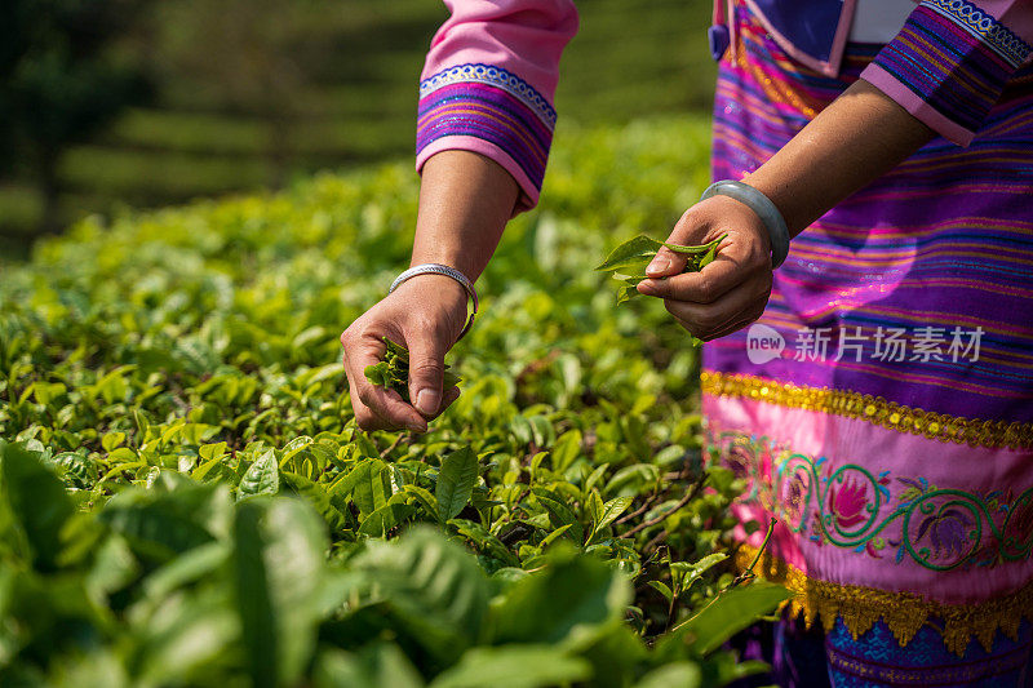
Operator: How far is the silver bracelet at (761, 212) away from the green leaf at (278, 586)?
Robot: Roughly 0.458 metres
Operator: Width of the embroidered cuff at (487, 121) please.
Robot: Roughly 0.126 metres
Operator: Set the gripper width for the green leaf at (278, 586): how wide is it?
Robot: Roughly 0.045 metres
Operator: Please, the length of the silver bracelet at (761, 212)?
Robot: Roughly 0.074 metres
